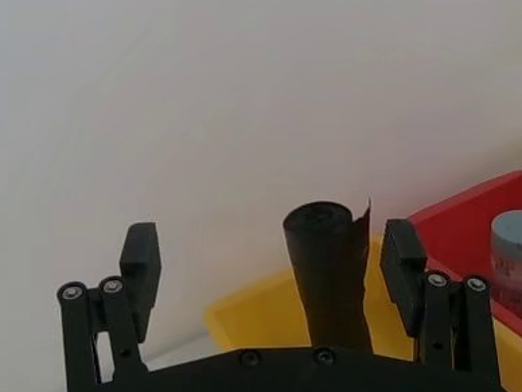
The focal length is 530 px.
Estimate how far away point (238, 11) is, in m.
0.393
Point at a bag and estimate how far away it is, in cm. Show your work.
Location: (327, 278)
Edges: (294, 279), (364, 277)
Apparent span = √((364 - 294)² + (279 - 277)²) = 70 px
Actual span ≈ 4.4 cm
Distance = focal length × actual span / apparent span = 530 × 4.4 / 70 = 33.3 cm
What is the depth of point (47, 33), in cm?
33.9
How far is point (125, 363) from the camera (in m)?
0.134
